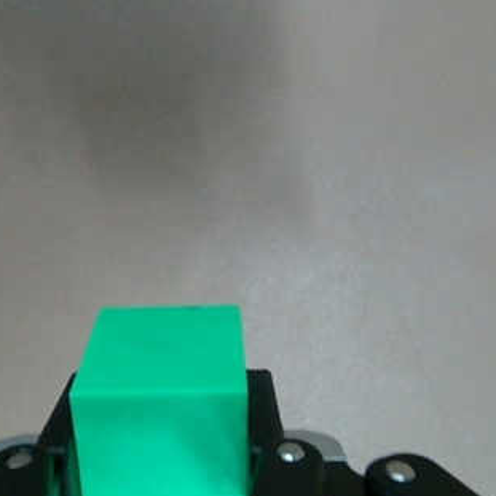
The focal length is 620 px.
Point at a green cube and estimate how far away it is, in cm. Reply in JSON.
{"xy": [160, 386], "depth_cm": 12.0}
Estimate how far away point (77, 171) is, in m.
0.291
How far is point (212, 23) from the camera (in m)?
0.284
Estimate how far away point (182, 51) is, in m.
0.286
